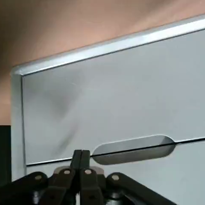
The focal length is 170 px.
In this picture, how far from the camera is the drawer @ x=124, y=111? 23.3 centimetres
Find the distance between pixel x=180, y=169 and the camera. 20.4 centimetres
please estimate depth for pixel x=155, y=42 25.1 centimetres
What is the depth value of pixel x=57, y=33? 22.0 centimetres
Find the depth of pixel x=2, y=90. 34.8 centimetres
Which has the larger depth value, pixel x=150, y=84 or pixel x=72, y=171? pixel x=150, y=84
